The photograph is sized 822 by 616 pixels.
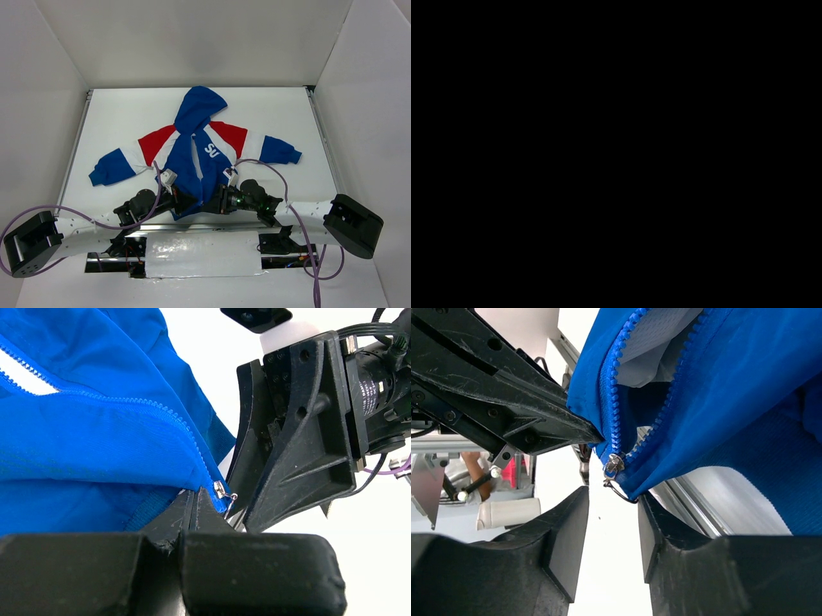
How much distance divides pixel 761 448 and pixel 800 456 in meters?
0.019

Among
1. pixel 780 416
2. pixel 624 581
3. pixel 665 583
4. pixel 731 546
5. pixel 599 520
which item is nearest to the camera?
pixel 731 546

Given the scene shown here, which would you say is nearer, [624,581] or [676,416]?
[676,416]

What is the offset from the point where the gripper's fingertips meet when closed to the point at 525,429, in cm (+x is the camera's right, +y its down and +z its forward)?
(-6.1, -4.1, 2.7)

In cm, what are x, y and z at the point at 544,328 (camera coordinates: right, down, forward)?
(-19.0, -32.2, 60.9)

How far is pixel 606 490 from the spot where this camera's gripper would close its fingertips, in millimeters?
212

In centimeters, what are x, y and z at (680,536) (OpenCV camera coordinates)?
(1.8, 2.3, 7.7)

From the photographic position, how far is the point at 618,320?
0.339 ft

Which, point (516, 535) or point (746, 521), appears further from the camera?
point (746, 521)

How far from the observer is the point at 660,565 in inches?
2.69

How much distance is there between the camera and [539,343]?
0.633 meters

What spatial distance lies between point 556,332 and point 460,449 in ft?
1.282

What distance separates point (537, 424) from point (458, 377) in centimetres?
4.9

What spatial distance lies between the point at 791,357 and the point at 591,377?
0.253 ft

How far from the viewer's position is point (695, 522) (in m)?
0.206

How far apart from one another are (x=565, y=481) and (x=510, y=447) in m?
0.387

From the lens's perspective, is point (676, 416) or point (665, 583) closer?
point (665, 583)

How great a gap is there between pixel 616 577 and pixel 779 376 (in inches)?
12.77

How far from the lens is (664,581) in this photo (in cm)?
6.3

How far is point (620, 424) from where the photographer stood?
129 millimetres

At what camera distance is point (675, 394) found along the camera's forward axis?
104mm

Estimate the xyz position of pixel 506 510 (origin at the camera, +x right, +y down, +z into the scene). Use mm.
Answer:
(-357, 154, 778)

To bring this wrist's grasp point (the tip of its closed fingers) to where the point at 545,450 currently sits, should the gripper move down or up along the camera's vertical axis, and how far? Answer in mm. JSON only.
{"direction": "up", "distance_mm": 26}

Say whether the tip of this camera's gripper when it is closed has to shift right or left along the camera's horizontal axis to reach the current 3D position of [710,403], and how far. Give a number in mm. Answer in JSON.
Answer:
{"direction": "right", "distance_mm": 39}

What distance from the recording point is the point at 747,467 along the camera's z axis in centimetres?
14.6

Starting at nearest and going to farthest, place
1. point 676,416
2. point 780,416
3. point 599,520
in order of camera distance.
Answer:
point 676,416 < point 780,416 < point 599,520

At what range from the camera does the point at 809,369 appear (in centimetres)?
8.2
